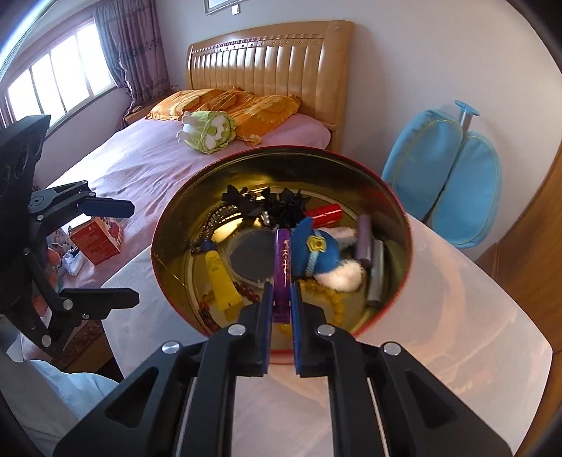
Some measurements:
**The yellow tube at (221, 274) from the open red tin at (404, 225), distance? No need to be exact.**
approximately 205 mm

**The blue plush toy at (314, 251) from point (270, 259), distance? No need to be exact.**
approximately 54 mm

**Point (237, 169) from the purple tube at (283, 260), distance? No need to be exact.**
approximately 197 mm

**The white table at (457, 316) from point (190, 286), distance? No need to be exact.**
approximately 362 mm

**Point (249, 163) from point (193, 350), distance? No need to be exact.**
approximately 269 mm

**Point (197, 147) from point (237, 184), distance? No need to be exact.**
approximately 737 mm

